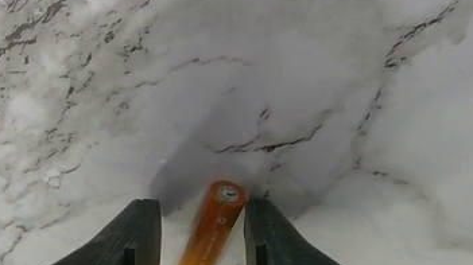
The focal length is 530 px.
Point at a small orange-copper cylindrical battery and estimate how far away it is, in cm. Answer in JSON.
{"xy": [225, 201], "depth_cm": 14.7}
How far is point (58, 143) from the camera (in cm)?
14.8
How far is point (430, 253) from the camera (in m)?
0.151
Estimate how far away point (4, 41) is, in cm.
13.3
